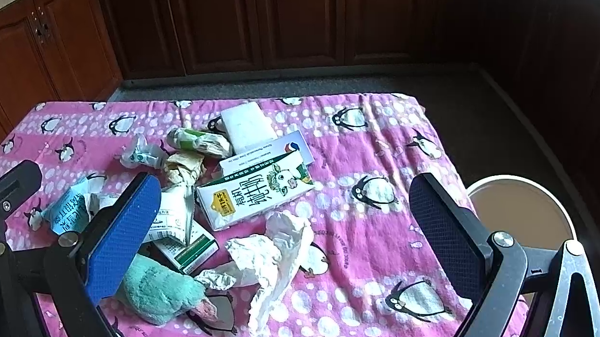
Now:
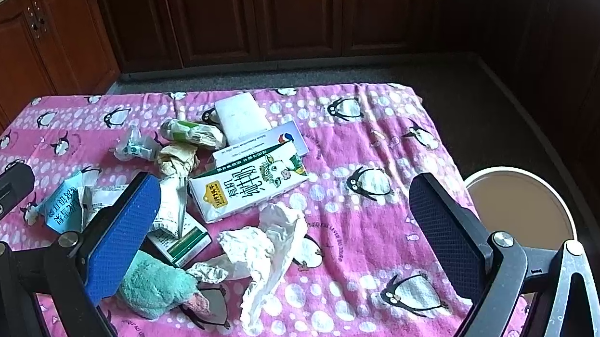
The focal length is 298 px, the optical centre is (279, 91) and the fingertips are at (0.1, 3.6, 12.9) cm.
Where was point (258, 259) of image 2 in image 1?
[265, 266]
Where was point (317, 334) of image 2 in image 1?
out of view
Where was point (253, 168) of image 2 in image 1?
[260, 177]
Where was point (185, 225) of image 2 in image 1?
[192, 233]
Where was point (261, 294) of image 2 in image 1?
[268, 301]
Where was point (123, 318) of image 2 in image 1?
[130, 324]
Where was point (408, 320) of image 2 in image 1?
[413, 325]
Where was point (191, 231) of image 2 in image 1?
[198, 238]
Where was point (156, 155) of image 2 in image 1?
[162, 163]
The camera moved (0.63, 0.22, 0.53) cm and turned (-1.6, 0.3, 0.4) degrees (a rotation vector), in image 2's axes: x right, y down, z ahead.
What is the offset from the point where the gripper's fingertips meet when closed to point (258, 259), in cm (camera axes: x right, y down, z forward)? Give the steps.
In image 1: (265, 266)
Lens distortion: too large to triangulate
Estimated depth ~ 23.0 cm
Right of the camera ~ -1.9 cm
Down from the camera ~ 14.6 cm
From the fingertips = (right, down, depth) - fingertips = (-1.9, 14.6, 23.0) - (0.1, 3.6, 12.9) = (-2.0, 11.0, 10.1) cm
Is that point where the fingertips would close? no
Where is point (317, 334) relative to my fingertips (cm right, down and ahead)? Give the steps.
In image 1: out of view, so can't triangulate
Estimated depth ~ 18.1 cm
Right of the camera ~ 3.1 cm
Down from the camera ~ 19.8 cm
From the fingertips = (right, down, depth) - fingertips = (3.1, 19.8, 18.1) - (0.1, 3.6, 12.9) = (3.0, 16.2, 5.2) cm
Is that point where the fingertips would close? no
